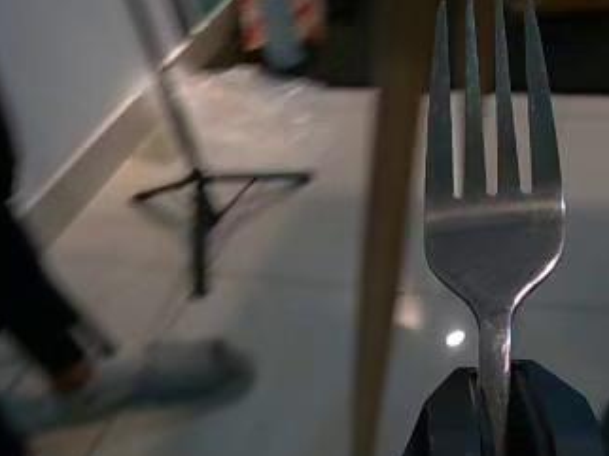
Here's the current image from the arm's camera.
How far does the camera sit from point <485, 311>? Answer in cm. Number only.
11.0
For this photo, is point <473, 210> or point <93, 366> closer to the camera?
point <473, 210>
How far apart are point <485, 311> and point <93, 366> in real space, point to point? Answer in cm. Number only.
107.9
